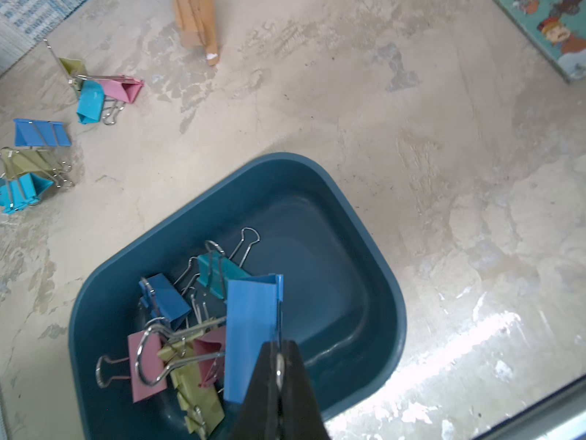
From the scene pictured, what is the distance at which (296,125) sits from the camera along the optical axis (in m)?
0.25

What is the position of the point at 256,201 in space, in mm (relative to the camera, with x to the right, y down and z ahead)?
(-34, -16, 224)

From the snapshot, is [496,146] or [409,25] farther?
[409,25]

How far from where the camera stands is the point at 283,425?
0.206ft

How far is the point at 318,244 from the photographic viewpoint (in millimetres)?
221

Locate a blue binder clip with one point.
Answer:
[251,334]

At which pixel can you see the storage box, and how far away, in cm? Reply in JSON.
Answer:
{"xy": [321, 213], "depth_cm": 22.2}

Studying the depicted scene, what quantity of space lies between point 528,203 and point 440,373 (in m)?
0.14

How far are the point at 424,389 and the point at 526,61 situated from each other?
266mm

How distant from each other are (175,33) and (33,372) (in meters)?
0.41

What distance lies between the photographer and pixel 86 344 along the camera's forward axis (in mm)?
194

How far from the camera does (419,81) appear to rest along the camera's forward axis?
231 millimetres

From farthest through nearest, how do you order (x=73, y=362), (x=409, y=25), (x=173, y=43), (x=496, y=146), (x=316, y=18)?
(x=173, y=43) > (x=316, y=18) > (x=409, y=25) > (x=496, y=146) > (x=73, y=362)

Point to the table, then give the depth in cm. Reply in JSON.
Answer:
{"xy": [436, 191], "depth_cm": 21.3}

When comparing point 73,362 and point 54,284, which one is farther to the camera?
point 54,284

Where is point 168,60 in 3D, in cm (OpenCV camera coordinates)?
(-15.7, -18.7, 29.7)

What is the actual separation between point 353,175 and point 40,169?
37.0 centimetres

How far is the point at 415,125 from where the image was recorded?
225 millimetres

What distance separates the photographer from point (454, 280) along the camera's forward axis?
199mm

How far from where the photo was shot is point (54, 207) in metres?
0.29
